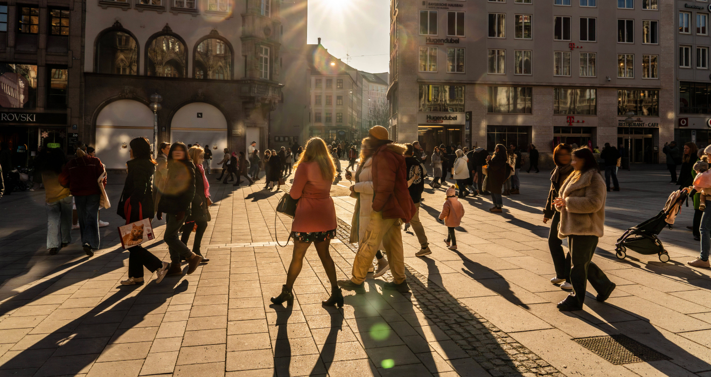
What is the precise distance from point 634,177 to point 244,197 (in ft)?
65.6

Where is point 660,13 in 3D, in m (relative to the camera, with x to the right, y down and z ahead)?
(24.57, -14.10, 41.75)

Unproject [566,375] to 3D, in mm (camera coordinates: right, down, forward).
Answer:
(1501, 1328, 3684)

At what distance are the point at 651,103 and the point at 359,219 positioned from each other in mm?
43394

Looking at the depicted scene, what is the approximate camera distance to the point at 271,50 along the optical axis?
1297 inches

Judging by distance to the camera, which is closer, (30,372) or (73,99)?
(30,372)

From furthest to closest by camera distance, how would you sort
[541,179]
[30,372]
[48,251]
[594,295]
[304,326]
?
[541,179], [48,251], [594,295], [304,326], [30,372]

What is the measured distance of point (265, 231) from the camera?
34.1 feet

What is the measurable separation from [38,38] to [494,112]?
99.0ft

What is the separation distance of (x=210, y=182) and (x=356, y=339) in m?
21.8

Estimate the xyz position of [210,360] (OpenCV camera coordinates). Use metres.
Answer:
(-1.11, 1.31, 3.95)

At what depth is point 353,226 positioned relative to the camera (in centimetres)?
674

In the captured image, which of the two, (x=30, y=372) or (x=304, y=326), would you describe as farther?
(x=304, y=326)

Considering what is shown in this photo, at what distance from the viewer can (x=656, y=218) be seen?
7656mm

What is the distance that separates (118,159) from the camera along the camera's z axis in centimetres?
2981

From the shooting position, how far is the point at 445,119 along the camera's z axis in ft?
127

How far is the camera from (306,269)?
7082 millimetres

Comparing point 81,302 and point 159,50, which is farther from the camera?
point 159,50

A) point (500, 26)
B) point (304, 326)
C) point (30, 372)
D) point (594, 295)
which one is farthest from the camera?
point (500, 26)

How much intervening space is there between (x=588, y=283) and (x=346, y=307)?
123 inches

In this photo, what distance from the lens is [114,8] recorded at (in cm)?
2939

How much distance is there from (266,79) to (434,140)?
14598mm

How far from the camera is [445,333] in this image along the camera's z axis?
4555mm
